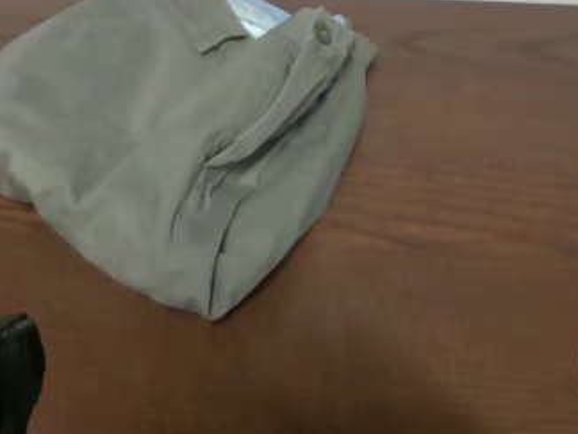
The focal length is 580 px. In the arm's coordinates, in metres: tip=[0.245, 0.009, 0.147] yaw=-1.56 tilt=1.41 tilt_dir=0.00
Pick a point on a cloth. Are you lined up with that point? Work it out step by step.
Cloth: pixel (163, 125)
Where the gripper would land if lowered vertically: below the image
Gap right in the image: about -0.087 m
Gap up in the image: about 0.231 m
Image right, in the arm's axes = (cos(yaw), sin(yaw)) = (cos(-1.56), sin(-1.56)) = (0.011, -1.000)
Image up, in the arm's axes = (-sin(yaw), cos(yaw)) = (1.000, 0.011)
Move = gap right * image right + gap up * image up = -0.087 * (0.011, -1.000) + 0.231 * (1.000, 0.011) = (0.230, 0.090) m
Target = tip + move = (0.245, 0.009) + (0.230, 0.090) = (0.475, 0.099) m
Distance to move = sqrt(0.230^2 + 0.090^2) = 0.247 m
Lined up (within 0.02 m)? 0.247 >= 0.02, so no
